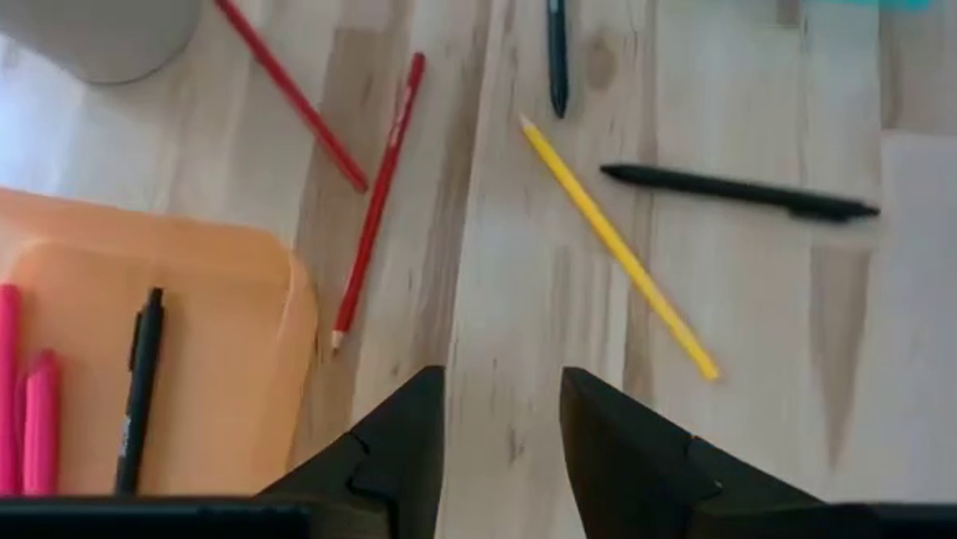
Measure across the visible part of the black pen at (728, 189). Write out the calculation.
True size: about 14.0 cm
Opposite edges: (604, 165), (867, 217)
Apparent size = sqrt((867 - 604)^2 + (217 - 165)^2) = 268 px
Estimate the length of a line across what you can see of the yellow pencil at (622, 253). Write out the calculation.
True size: about 17.1 cm
Opposite edges: (519, 116), (716, 378)
Apparent size = sqrt((716 - 519)^2 + (378 - 116)^2) = 328 px
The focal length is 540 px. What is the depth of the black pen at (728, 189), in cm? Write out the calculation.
Depth = focal length * true size / apparent size = 540 * 14.0 / 268 = 28.2 cm
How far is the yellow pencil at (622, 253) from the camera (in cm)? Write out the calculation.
Depth = focal length * true size / apparent size = 540 * 17.1 / 328 = 28.2 cm
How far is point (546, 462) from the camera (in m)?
0.261
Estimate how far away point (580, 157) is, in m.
0.288
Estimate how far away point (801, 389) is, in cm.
26.6
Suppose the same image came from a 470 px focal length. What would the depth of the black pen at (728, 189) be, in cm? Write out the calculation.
Depth = focal length * true size / apparent size = 470 * 14.0 / 268 = 24.6 cm
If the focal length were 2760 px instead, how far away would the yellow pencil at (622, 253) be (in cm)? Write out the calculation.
Depth = focal length * true size / apparent size = 2760 * 17.1 / 328 = 143.9 cm
